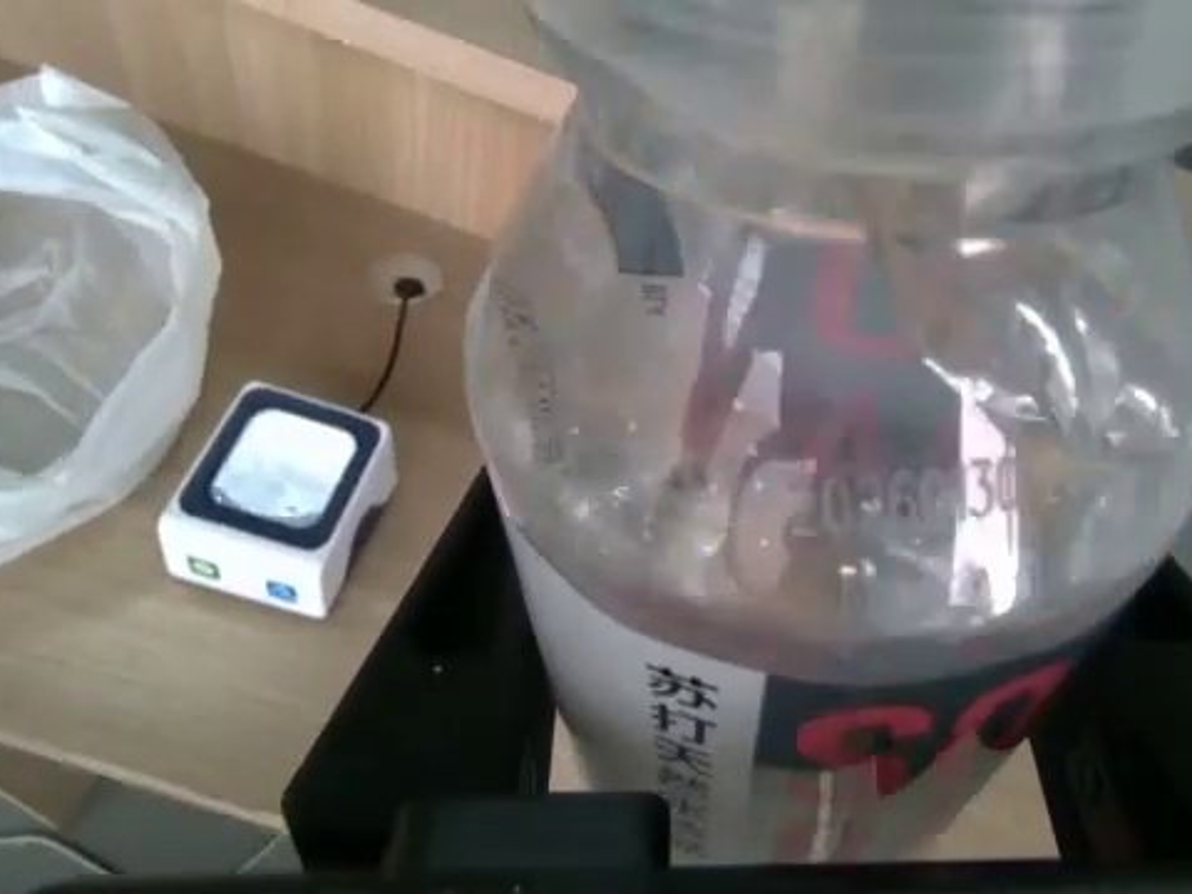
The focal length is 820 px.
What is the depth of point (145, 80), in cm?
65.0
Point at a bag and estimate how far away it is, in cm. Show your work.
Pixel: (60, 252)
Endpoints: (62, 75), (62, 532)
Size in the image = 532 − 75 = 457 px
Real size ≈ 27.7 cm
Depth = focal length × real size ÷ size in the image = 820 × 27.7 ÷ 457 = 49.7 cm
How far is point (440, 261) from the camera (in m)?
0.663
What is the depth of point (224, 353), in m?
0.573
